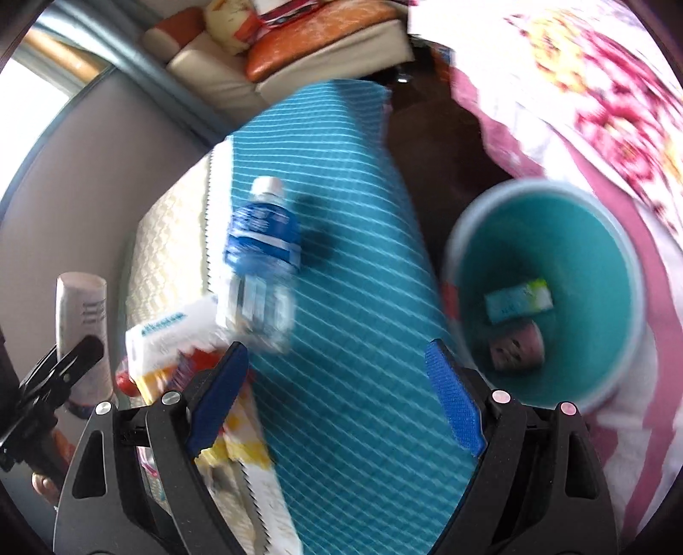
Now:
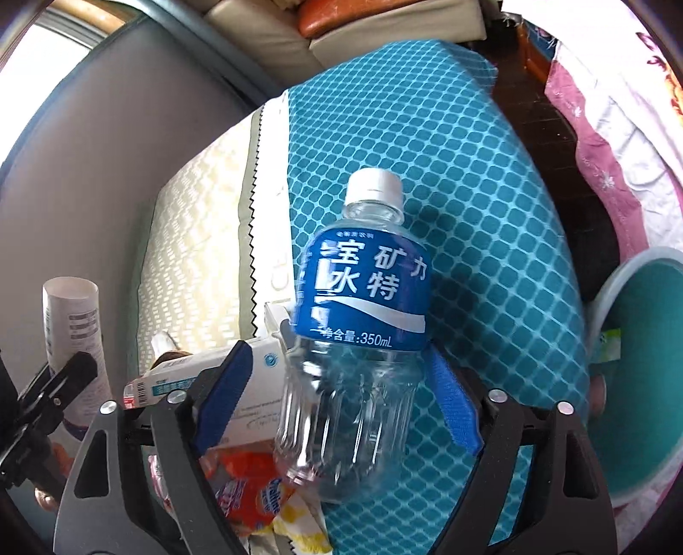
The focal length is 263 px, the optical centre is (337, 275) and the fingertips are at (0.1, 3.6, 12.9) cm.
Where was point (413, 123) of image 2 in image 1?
[312, 148]
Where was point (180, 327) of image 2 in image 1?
[161, 312]
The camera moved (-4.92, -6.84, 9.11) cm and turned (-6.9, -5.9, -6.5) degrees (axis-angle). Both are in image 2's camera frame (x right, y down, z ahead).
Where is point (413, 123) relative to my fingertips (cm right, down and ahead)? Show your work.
Match in image 1: (312, 148)
Lens distortion: too large to triangulate
Estimated depth ≈ 17.3 cm
Right of the camera ≈ 5.9 cm
Down from the camera ≈ -11.8 cm
From the fingertips = (right, down, depth) - fingertips = (5.9, -11.8, 17.3) - (0.1, 3.6, 12.9) = (5.8, -15.4, 4.4) cm
Would the fingertips close on that exact spot? no
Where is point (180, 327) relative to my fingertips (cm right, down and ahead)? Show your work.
Match in image 1: (161, 312)
Lens distortion: large, but it mostly cancels out here
Without the rotation = (161, 312) rotated by (6.9, 5.9, 6.5) degrees = (197, 262)
Shift in y = 262 - 327 = -65 px
Pixels from centre = 262 - 275 = -13 px
Depth = (focal length × move down - pixels from centre × move ahead) / shift = (263 × (-6.84) - (-13) × 9.11) / (-65) = (-1798.92 - (-118.43)) / (-65) = -1680.49 / (-65) = 25.9 cm
Right of the camera ≈ -18.0 cm
Down from the camera ≈ 5.9 cm
From the fingertips = (right, down, depth) - fingertips = (-18.0, 5.9, 25.9) - (0.1, 3.6, 12.9) = (-18.1, 2.3, 13.0) cm
Would the fingertips close on that exact spot? no
